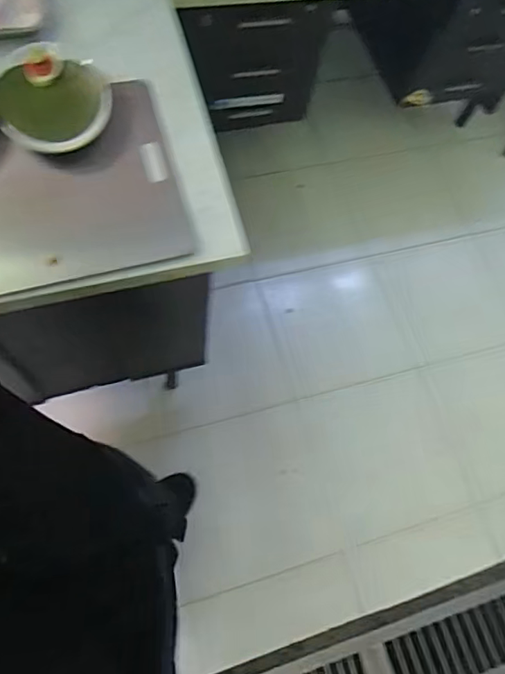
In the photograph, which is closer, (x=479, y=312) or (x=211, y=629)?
(x=211, y=629)

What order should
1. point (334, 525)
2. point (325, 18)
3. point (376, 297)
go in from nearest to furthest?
point (325, 18), point (334, 525), point (376, 297)

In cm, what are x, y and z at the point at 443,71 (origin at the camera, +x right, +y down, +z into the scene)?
(62.3, -86.4, 163.2)

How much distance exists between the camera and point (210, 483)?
1.453 m

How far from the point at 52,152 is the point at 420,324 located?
1.240 m

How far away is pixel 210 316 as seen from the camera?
5.429ft

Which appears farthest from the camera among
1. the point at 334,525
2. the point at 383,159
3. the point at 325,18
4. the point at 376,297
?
the point at 383,159

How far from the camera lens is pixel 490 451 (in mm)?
1552

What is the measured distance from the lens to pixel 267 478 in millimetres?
1477

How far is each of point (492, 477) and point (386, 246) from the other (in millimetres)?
771

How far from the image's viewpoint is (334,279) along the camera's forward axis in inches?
67.73

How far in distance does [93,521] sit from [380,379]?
1238 mm

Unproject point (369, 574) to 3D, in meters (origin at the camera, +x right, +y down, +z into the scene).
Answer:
(0.295, 0.589, 1.403)

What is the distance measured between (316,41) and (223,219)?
804 mm

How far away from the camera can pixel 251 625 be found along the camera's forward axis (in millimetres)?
1354

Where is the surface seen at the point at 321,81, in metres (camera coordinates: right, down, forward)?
(0.260, -0.959, 1.886)

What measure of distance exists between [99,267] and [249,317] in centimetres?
88.4

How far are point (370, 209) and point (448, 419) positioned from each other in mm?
764

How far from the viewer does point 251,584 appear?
138.9cm

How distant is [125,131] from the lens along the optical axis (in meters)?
0.966

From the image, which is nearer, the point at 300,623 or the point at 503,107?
the point at 300,623

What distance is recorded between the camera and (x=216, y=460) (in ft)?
4.823

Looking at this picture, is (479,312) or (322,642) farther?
(479,312)
